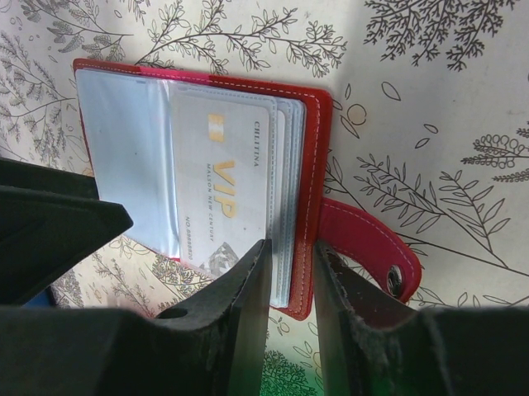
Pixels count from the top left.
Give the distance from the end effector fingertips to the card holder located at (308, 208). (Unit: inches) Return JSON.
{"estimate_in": 0.7}
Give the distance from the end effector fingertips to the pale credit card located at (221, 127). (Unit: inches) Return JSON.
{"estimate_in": 2.2}
